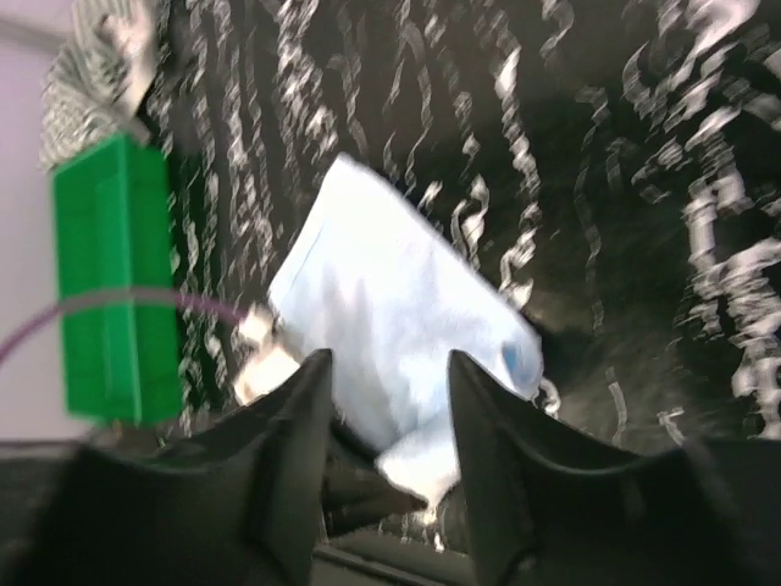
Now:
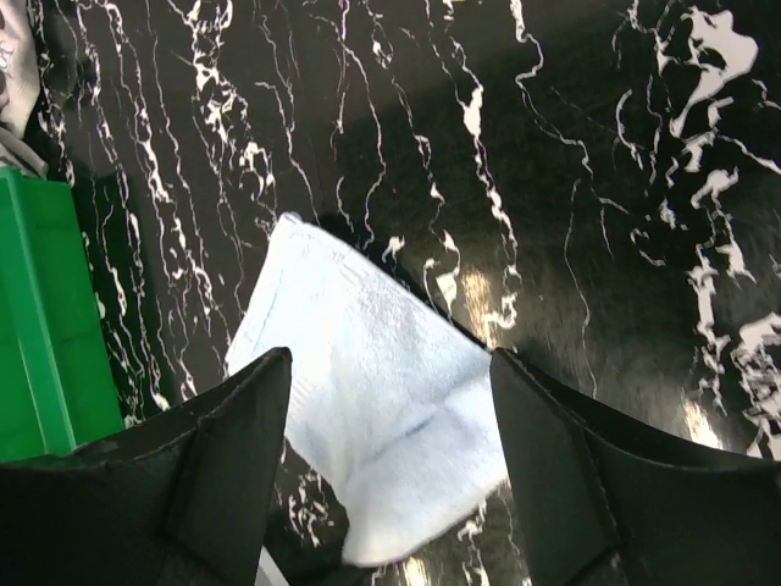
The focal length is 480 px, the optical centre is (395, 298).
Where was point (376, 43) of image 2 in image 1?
[433, 18]
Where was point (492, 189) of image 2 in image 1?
[521, 135]
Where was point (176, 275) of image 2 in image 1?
[243, 227]
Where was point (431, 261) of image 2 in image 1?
[462, 204]
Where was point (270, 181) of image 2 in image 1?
[333, 139]
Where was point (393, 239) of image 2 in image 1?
[432, 185]
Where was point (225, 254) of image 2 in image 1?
[285, 208]
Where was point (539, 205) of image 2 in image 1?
[559, 151]
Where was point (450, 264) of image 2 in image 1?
[480, 204]
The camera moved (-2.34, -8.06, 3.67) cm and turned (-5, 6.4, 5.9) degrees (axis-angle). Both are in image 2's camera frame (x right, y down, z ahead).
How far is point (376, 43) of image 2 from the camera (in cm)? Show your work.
Match in image 1: (433, 18)
Lens distortion: small
Corrected for the turn = (433, 18) rotated by (5, -6.4, -5.9) degrees = (347, -41)
Parallax in y = -41 - 43 = -84 px
Pixels from centre = -41 - 298 = -339 px
Depth = (focal length * move down - pixels from centre * move ahead) / parallax = (480 * (-8.06) - (-339) * 3.67) / (-84) = (-3868.8 - (-1244.13)) / (-84) = -2624.67 / (-84) = 31.2 cm
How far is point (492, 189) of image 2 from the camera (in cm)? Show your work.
Match in image 1: (521, 135)
Lens distortion: small
Corrected for the turn = (521, 135) rotated by (5, -6.4, -5.9) degrees = (449, 81)
Parallax in y = 81 - 189 = -108 px
Pixels from centre = 81 - 298 = -217 px
Depth = (focal length * move down - pixels from centre * move ahead) / parallax = (480 * (-8.06) - (-217) * 3.67) / (-108) = (-3868.8 - (-796.39)) / (-108) = -3072.41 / (-108) = 28.4 cm
